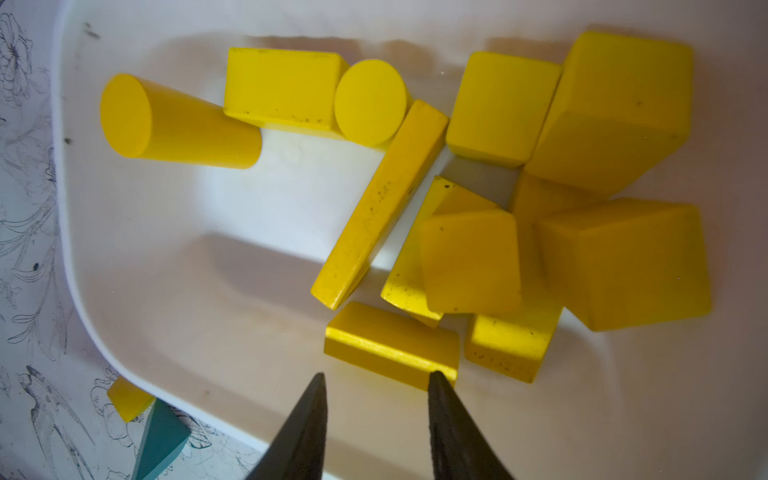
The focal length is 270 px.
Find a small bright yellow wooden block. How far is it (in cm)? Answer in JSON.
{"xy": [374, 339], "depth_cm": 12.1}
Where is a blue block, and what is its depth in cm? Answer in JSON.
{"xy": [166, 434], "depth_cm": 20.8}
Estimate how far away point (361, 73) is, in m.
0.106
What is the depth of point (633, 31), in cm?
7.9
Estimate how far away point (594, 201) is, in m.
0.100
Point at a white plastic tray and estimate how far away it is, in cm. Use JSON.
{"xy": [195, 249], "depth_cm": 17.3}
